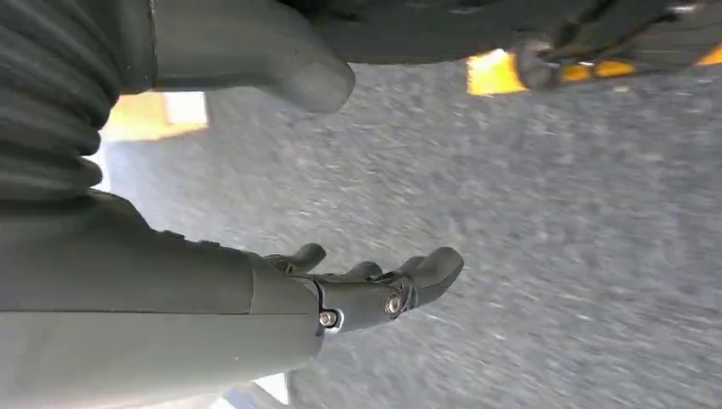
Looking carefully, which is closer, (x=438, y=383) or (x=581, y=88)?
(x=581, y=88)

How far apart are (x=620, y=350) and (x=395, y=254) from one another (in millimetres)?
372

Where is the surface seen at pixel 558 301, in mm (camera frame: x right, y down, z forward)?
(279, 133, 520)

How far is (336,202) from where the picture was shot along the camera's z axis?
31.55 inches

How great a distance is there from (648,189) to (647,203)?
16mm

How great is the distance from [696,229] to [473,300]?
304mm

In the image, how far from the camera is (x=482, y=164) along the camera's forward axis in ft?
1.86

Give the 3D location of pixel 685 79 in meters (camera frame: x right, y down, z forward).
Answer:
(0.352, -0.139, 0.396)

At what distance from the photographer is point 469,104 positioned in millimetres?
568

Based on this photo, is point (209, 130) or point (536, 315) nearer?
point (536, 315)

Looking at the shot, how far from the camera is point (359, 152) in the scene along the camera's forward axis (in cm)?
73.5

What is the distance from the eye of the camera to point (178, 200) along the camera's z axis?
138.9 cm

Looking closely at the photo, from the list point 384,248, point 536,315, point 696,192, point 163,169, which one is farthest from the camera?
point 163,169

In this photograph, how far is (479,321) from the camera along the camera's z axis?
60.7cm

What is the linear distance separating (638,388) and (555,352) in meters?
0.10

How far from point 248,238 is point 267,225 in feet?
0.39

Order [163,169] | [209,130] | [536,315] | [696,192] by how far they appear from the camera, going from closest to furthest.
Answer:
[696,192] → [536,315] → [209,130] → [163,169]

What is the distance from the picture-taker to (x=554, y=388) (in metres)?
0.54

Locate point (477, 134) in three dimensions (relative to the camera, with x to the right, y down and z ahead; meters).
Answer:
(0.178, -0.113, 0.567)

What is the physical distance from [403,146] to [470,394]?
0.45 metres

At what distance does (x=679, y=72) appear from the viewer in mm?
399

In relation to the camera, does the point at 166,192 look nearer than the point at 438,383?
No

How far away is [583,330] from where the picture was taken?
50.3cm
